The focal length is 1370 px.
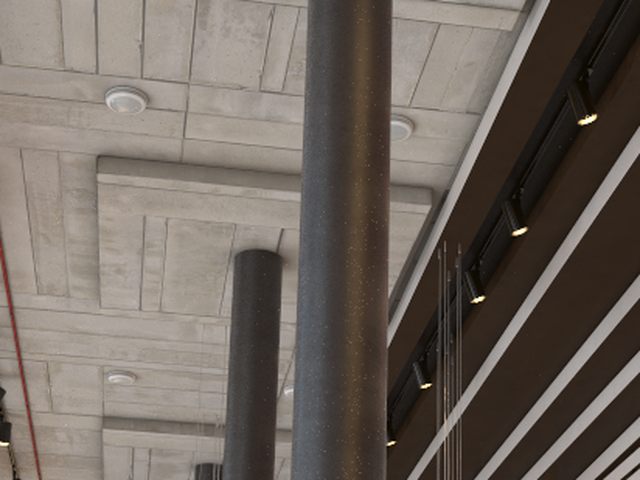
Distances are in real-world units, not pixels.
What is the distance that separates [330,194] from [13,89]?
12.6 ft

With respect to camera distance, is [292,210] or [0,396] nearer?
[292,210]

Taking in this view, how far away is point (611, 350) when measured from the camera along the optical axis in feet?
35.9

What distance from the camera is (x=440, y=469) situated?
47.3 feet

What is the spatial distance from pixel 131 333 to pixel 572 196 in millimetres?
4557

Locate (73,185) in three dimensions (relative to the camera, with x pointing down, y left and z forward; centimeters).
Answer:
(-37, 176, 998)

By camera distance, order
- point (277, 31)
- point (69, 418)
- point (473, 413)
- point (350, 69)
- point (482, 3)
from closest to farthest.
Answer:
point (350, 69) < point (482, 3) < point (277, 31) < point (473, 413) < point (69, 418)

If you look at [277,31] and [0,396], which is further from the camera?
[0,396]

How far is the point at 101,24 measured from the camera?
8.29m

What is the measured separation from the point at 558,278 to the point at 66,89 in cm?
382

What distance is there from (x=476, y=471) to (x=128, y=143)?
6.56 meters

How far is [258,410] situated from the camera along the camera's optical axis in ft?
32.4

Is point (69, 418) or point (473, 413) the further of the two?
point (69, 418)

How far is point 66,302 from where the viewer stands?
11.8 m

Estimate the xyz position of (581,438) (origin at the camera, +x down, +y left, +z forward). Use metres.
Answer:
(1.79, -2.38, 12.32)

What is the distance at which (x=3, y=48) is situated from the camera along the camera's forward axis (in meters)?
8.53

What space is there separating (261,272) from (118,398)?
4.02m

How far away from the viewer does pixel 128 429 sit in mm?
14285

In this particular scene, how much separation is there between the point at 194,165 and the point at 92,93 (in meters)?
1.02

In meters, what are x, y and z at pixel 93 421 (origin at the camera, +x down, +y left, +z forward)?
(1.92, 2.41, 14.46)

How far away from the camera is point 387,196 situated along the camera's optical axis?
5.83m

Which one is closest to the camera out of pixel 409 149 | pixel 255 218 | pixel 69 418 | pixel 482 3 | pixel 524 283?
pixel 482 3

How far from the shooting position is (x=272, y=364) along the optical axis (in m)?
10.1
